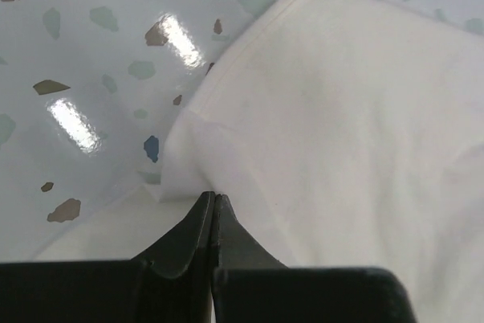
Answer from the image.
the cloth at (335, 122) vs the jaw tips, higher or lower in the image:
higher
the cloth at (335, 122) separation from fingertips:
105 millimetres
